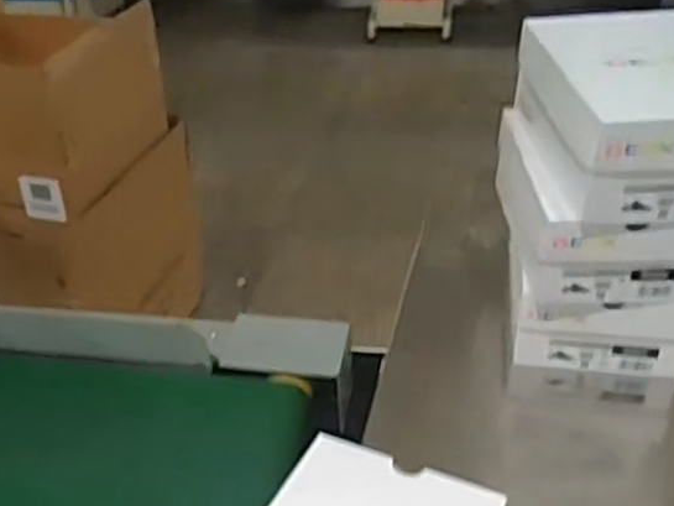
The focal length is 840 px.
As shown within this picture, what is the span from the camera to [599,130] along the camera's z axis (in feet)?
2.754

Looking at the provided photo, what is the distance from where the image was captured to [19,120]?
1.705m

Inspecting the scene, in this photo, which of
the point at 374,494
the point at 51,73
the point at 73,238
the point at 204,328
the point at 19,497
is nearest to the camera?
the point at 374,494

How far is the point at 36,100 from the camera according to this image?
5.502 ft

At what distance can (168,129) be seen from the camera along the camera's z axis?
82.71 inches

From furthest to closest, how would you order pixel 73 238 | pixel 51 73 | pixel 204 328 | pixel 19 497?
pixel 73 238 → pixel 51 73 → pixel 204 328 → pixel 19 497

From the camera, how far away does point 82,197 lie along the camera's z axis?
1812mm

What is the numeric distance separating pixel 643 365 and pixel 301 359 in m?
0.405

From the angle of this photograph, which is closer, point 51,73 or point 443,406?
point 443,406

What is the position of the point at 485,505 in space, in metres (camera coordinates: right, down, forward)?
(0.127, 0.217, 0.710)

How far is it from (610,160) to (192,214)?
5.002ft

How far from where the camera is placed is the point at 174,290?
219.1cm

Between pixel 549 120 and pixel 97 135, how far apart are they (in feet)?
3.750

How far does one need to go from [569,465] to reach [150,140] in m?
1.322

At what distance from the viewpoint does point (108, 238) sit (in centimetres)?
192.1

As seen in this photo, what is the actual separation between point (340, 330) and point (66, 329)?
378 millimetres

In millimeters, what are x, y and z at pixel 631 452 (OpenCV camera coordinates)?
(369, 253, 1067)

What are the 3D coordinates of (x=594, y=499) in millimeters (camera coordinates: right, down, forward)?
(339, 327, 1107)

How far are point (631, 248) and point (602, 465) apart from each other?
1.080 feet

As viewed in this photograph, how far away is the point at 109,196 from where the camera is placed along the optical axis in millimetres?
1906

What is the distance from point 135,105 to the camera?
76.71 inches

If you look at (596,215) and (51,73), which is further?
(51,73)

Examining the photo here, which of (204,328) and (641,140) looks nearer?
(641,140)
